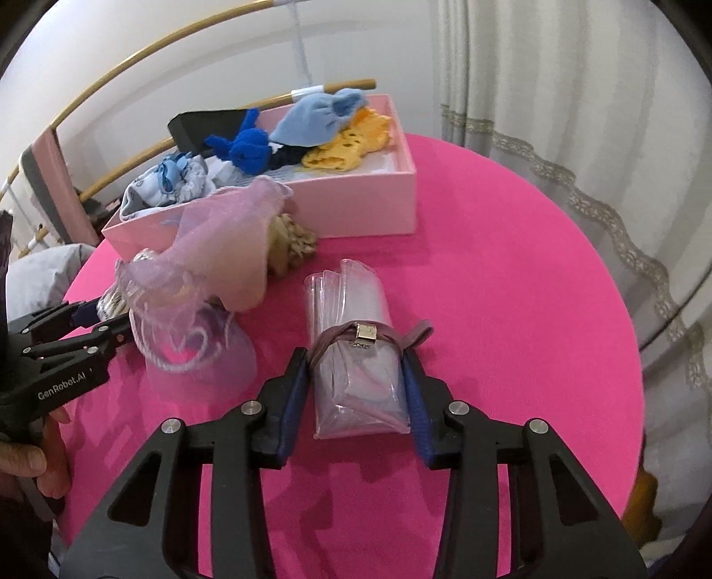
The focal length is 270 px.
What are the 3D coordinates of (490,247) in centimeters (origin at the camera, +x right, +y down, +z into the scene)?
(9.5, -2.8, 17.2)

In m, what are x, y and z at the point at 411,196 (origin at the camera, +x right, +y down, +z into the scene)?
(0.036, -0.055, 0.158)

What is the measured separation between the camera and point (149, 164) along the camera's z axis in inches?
44.55

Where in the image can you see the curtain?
(579, 112)

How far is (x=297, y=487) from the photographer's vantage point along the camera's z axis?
0.315ft

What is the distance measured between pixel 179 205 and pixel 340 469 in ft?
0.62

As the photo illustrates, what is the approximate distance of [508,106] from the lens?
0.76m

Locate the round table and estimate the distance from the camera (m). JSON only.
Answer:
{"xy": [512, 290], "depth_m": 0.149}

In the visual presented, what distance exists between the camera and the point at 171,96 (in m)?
0.89

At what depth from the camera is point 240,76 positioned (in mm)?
957

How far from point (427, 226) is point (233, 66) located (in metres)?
1.39

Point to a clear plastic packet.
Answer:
[356,356]

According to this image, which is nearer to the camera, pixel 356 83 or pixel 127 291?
pixel 127 291

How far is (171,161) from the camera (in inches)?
6.99

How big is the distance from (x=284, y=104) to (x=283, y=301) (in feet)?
3.50

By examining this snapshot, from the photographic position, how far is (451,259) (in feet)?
0.55

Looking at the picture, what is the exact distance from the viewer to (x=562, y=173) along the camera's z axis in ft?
2.34

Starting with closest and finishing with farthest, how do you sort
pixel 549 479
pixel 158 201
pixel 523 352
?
pixel 549 479 → pixel 523 352 → pixel 158 201

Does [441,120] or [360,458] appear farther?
[441,120]
